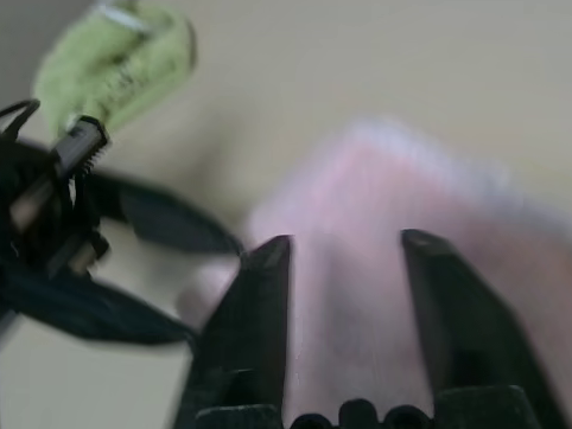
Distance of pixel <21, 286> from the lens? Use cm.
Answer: 15.3 cm
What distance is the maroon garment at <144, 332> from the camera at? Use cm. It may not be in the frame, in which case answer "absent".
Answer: absent
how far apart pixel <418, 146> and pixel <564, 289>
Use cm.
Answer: 8.6 cm
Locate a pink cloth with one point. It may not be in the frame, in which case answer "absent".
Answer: <484, 250>
